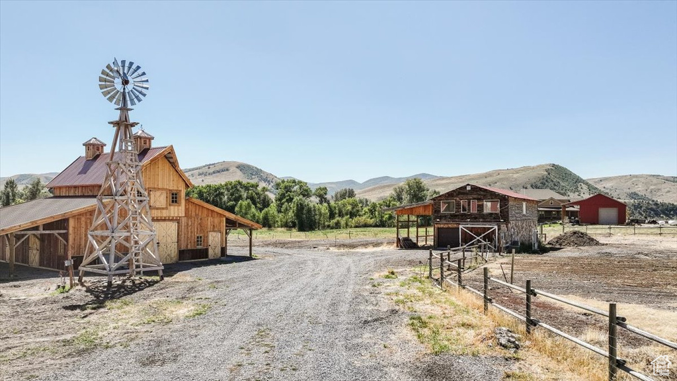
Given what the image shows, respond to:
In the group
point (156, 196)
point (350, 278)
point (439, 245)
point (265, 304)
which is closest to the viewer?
point (265, 304)

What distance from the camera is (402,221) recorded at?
4962 cm

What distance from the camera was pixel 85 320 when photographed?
16.8 m

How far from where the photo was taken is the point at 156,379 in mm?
10531

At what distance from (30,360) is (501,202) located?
3976cm

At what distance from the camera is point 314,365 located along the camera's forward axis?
430 inches

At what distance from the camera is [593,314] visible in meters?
17.4

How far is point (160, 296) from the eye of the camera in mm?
21203

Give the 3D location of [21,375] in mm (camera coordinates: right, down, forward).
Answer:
(-7892, 4601, 11273)

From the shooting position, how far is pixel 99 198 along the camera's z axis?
26969 millimetres

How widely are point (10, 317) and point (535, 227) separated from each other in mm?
46869

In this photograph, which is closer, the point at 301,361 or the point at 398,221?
the point at 301,361

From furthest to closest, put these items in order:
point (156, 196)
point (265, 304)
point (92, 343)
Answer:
point (156, 196), point (265, 304), point (92, 343)

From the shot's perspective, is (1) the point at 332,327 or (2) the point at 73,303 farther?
(2) the point at 73,303

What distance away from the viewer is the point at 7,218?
30781 mm

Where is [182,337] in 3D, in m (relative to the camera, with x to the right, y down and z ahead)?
(-4.82, 4.54, 13.96)

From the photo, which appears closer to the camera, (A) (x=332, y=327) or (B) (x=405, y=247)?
(A) (x=332, y=327)

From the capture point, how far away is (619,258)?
36188 millimetres

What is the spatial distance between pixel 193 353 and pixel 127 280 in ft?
50.0

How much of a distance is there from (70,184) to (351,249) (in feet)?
87.0

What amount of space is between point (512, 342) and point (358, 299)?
8289 millimetres

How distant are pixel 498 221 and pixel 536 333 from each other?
110 ft

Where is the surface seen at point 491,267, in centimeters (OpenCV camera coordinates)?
(1062, 534, 3142)
